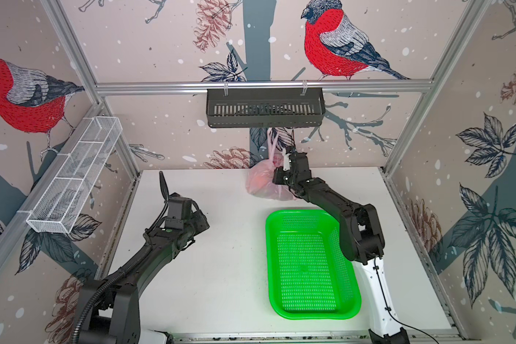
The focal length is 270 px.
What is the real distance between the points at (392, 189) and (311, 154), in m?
0.414
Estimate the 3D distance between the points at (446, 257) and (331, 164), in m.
0.588
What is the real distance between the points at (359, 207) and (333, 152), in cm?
61.9
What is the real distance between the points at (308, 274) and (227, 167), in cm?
63.4
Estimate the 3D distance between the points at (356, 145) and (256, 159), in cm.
45.8
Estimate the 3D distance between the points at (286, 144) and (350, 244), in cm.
65.6
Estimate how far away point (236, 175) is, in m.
1.268
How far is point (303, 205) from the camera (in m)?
1.123
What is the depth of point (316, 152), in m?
1.228
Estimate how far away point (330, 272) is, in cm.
91.7
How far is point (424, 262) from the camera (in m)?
0.987
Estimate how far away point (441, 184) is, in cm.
93.1
